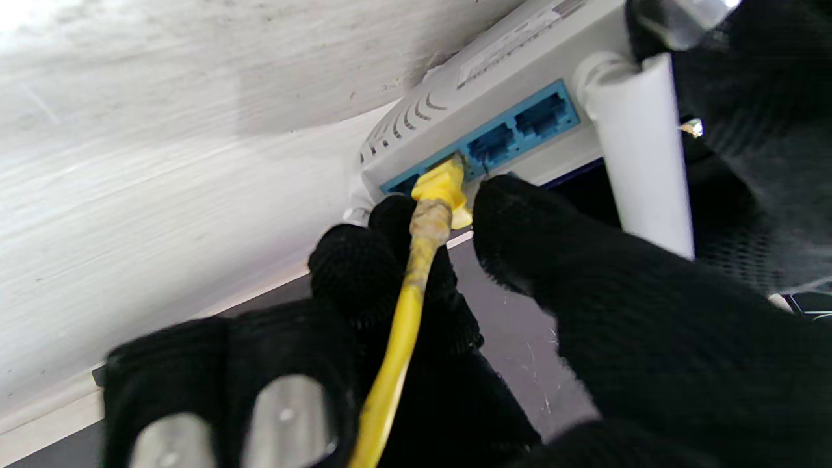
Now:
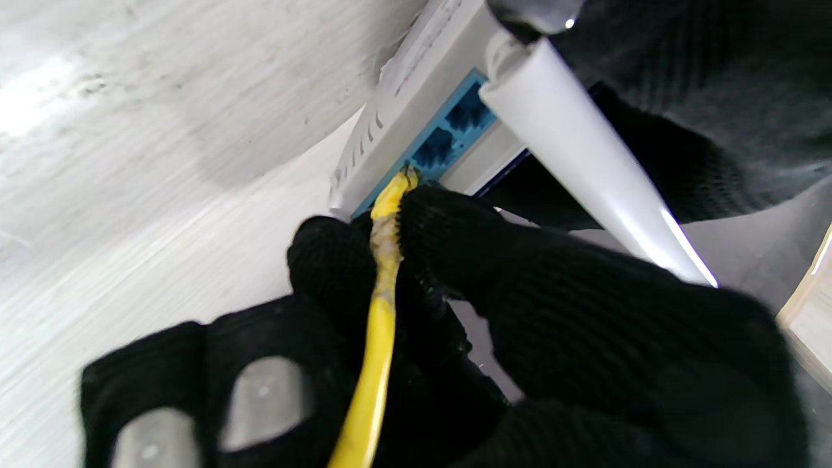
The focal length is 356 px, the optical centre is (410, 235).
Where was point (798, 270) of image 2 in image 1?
hidden
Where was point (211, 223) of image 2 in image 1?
[225, 162]
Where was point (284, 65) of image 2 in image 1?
[361, 36]
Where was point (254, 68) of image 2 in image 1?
[336, 28]
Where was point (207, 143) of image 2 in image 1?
[263, 82]
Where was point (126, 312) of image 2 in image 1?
[104, 224]
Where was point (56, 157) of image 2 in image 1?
[130, 43]
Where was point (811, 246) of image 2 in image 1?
hidden
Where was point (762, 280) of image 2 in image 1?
hidden
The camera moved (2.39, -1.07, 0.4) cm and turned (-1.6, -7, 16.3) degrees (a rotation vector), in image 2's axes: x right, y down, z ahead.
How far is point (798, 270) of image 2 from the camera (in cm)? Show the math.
Same point in image 1: hidden, so can't triangulate
Depth ≈ 61.2 cm
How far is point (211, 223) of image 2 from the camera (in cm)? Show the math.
Same point in image 1: (225, 162)
Lens distortion: small
With the camera's turn undone = (225, 162) rotated by (1.6, 7, -16.3) degrees = (263, 202)
Disparity in x = 263 - 211 = 52 px
Pixels from centre = 263 - 410 = -147 px
Depth = (focal length * move right - pixels from centre * move ahead) / disparity = (356 * 2.39 - (-147) * 0.4) / 52 = (850.84 - (-58.8)) / 52 = 909.64 / 52 = 17.5 cm
